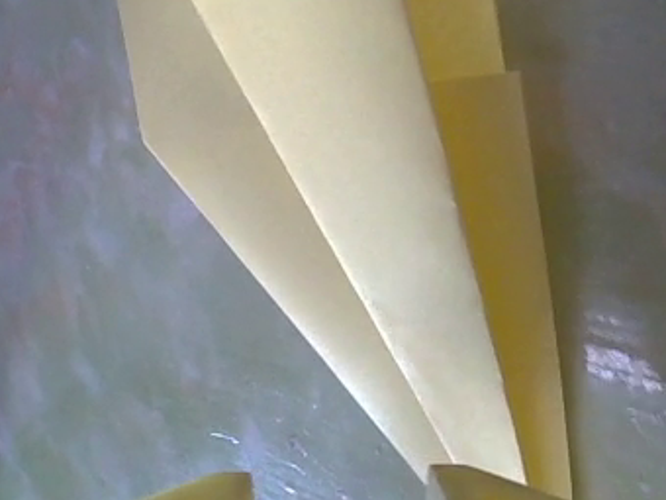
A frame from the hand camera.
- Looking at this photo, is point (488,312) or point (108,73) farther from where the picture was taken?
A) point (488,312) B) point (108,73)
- B)
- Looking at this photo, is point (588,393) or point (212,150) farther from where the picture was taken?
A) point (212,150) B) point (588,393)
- A)
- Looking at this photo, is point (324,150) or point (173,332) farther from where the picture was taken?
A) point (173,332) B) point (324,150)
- A)
